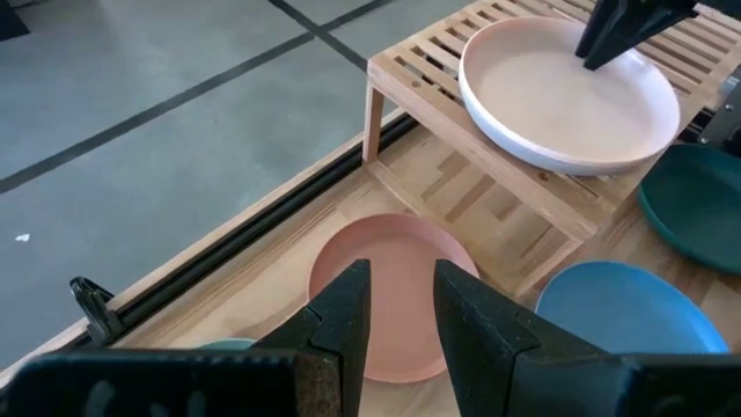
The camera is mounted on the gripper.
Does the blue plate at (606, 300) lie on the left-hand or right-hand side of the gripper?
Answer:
right
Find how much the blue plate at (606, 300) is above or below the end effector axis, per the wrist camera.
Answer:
0.183 m down
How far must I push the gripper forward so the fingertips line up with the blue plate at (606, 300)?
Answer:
approx. 0.267 m
